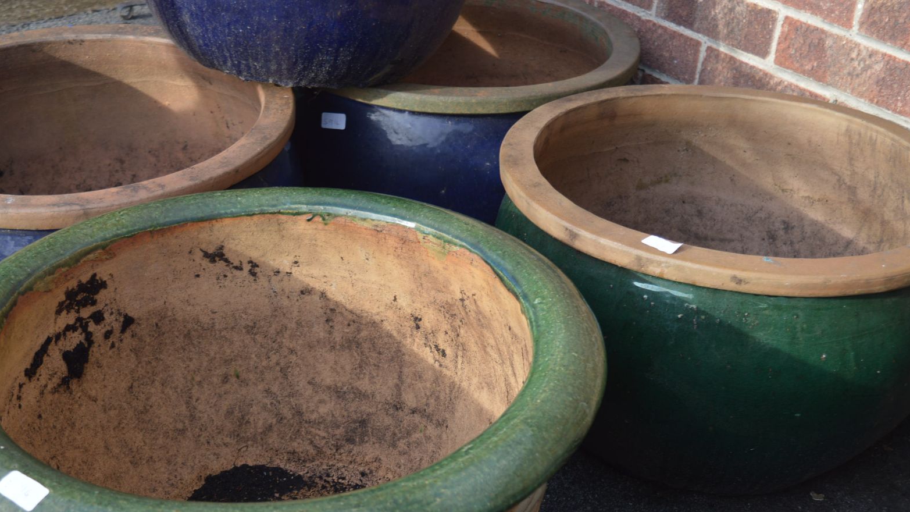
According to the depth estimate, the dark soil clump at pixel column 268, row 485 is 1.3 m from the camera.
